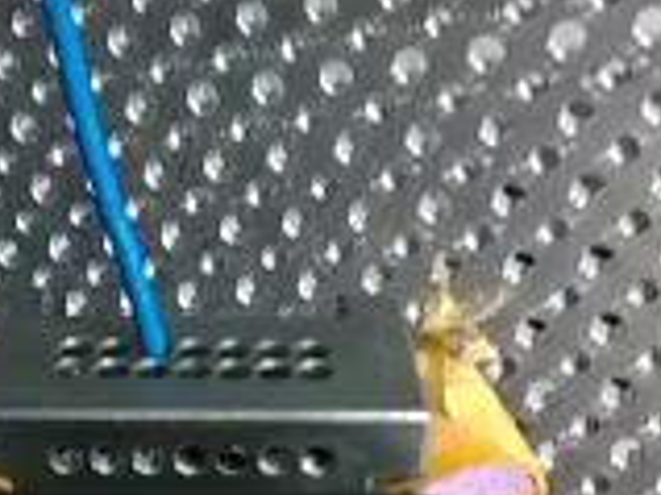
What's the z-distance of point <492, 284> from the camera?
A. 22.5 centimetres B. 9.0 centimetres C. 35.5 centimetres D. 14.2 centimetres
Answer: C
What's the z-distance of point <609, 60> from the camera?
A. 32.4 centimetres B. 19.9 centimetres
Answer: A
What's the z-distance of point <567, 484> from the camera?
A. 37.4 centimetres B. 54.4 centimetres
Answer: A
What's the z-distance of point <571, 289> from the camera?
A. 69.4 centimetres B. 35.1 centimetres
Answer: B
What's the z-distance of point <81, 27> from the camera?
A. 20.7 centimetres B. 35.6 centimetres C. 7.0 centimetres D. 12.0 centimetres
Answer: B
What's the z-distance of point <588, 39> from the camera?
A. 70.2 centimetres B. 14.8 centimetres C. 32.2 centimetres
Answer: C
